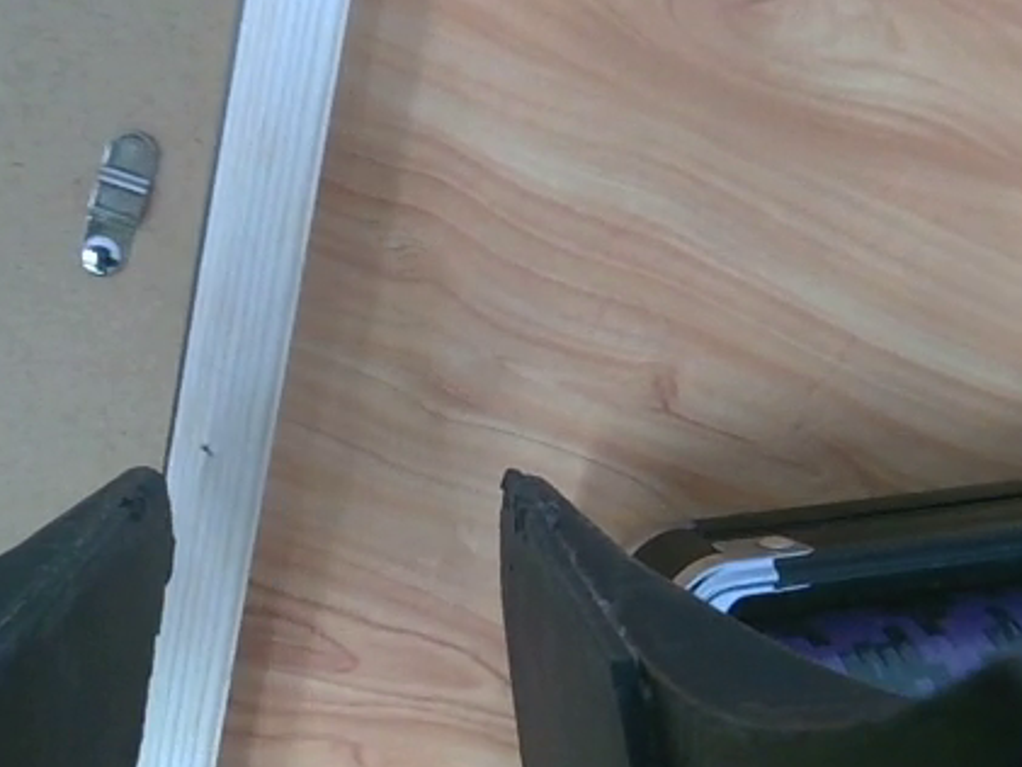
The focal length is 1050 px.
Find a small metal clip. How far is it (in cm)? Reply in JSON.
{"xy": [125, 183], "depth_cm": 16.3}
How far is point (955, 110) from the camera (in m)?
0.193
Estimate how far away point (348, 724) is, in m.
0.198
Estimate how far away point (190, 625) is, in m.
0.172
